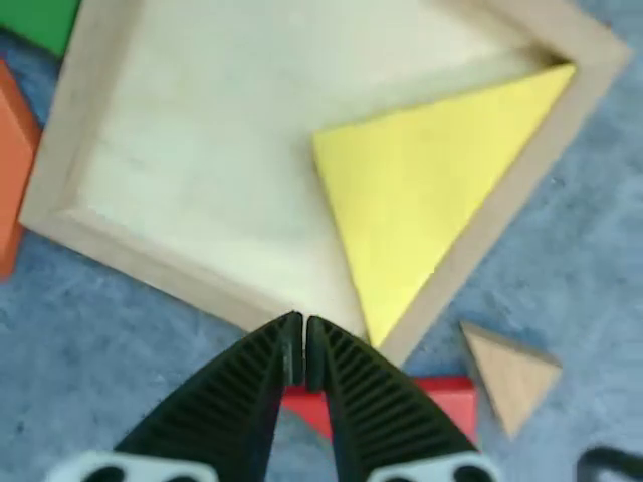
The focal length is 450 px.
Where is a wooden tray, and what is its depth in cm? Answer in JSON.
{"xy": [175, 175], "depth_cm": 13.0}
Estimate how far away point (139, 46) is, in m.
0.117
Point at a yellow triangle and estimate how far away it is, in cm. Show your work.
Pixel: (407, 175)
Edge pixels: (360, 123), (476, 207)
Size in pixels = √((476 - 360)² + (207 - 123)²) = 143 px
Real size ≈ 3.9 cm
Depth = focal length × real size / size in pixels = 450 × 3.9 / 143 = 12.3 cm
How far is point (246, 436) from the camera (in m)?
0.082
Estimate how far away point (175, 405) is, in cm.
8.6
